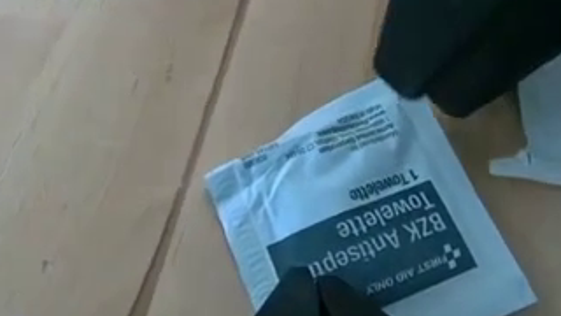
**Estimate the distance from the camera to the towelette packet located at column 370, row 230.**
11.1 centimeters

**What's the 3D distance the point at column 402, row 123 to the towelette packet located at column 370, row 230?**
2.6 centimeters

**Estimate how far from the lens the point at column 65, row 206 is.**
11.5 centimeters

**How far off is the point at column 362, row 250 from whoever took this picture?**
11.0 centimeters

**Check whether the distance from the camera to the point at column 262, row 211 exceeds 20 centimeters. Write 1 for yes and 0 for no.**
0

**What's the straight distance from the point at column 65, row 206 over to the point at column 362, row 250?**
6.1 centimeters

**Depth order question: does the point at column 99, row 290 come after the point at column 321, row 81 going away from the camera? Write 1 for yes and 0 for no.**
0

